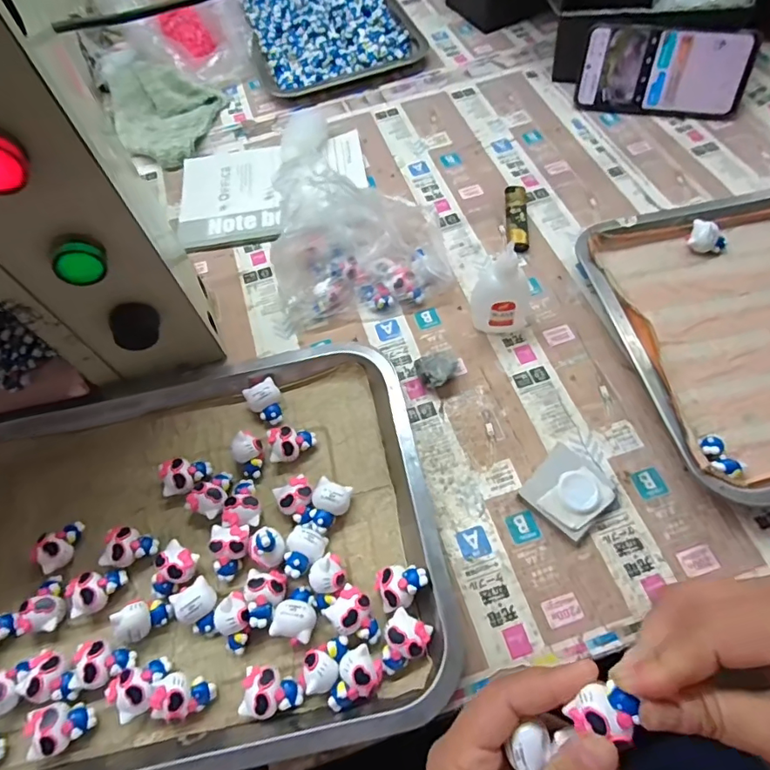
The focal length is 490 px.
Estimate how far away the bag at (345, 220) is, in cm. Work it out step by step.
Edge pixels: (310, 109), (310, 330)
Actual size across the view ≈ 19.2 cm
Apparent size = 330 - 109 = 221 px
Depth = focal length * actual size / apparent size = 490 * 19.2 / 221 = 42.6 cm
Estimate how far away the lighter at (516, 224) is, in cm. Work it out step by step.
Edge pixels: (515, 185), (518, 253)
Actual size across the view ≈ 6.7 cm
Apparent size = sqrt((518 - 515)^2 + (253 - 185)^2) = 68 px
Depth = focal length * actual size / apparent size = 490 * 6.7 / 68 = 48.3 cm
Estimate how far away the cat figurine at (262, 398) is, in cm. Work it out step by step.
Edge pixels: (256, 383), (278, 424)
Actual size across the view ≈ 3.6 cm
Apparent size = sqrt((278 - 256)^2 + (424 - 383)^2) = 47 px
Depth = focal length * actual size / apparent size = 490 * 3.6 / 47 = 37.5 cm
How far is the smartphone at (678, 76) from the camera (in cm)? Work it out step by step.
Edge pixels: (582, 66), (749, 76)
Actual size across the view ≈ 18.1 cm
Apparent size = sqrt((749 - 582)^2 + (76 - 66)^2) = 167 px
Depth = focal length * actual size / apparent size = 490 * 18.1 / 167 = 53.1 cm
